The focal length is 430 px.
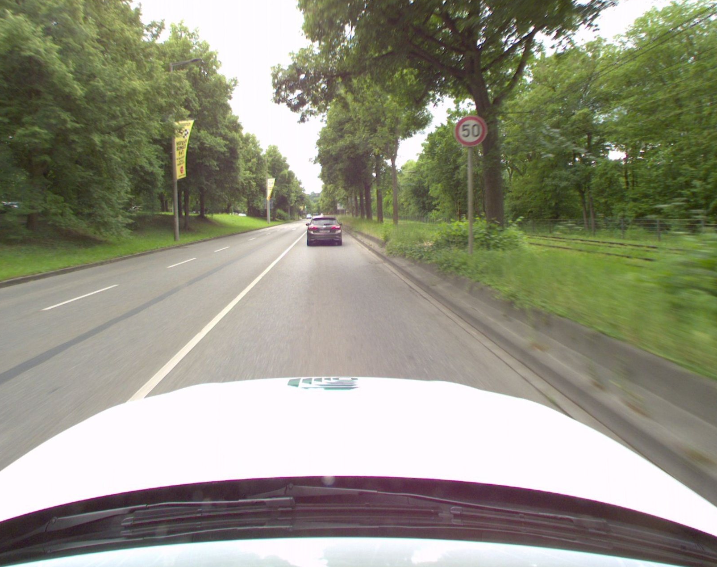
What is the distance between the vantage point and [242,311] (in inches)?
271

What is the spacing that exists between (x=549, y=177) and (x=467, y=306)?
2871 cm

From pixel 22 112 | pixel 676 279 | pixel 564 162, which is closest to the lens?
pixel 676 279

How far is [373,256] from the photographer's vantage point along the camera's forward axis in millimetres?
15593

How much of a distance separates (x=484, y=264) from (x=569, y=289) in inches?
112

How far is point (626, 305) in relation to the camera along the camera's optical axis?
4.46 m

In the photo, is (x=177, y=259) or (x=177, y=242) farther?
(x=177, y=242)

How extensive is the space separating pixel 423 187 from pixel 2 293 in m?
74.1

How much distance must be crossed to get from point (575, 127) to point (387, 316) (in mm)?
27405

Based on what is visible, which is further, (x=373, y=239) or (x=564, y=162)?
(x=564, y=162)

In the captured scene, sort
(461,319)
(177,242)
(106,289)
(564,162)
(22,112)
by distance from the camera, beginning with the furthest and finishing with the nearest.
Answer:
(564,162)
(177,242)
(22,112)
(106,289)
(461,319)

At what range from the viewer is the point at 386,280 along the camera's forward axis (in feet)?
32.9

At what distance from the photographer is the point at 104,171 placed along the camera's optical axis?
21.8 metres

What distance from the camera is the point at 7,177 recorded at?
14.6 meters

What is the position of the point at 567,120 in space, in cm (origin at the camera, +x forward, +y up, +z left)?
(2836, 1053, -1349)

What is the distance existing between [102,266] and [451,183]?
48272 mm

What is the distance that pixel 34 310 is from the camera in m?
7.08

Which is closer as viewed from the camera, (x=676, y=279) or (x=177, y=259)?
(x=676, y=279)

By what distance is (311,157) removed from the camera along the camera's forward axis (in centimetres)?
4063

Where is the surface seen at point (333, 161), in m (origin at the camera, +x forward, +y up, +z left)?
(33.42, 9.57, 2.11)

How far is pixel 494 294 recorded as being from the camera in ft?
21.5

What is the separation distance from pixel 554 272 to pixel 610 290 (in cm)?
109

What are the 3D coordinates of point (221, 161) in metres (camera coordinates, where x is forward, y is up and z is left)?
(33.15, 9.66, 11.21)
